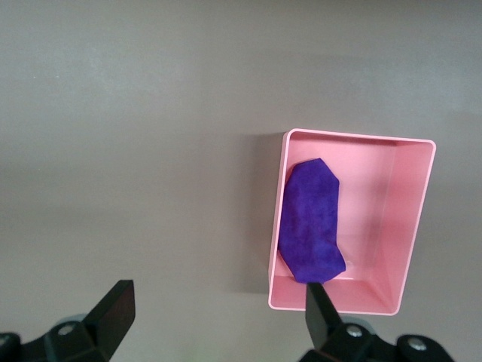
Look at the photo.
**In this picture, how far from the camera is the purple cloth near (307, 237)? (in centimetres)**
56.9

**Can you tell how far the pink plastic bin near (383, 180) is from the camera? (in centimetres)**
57.3

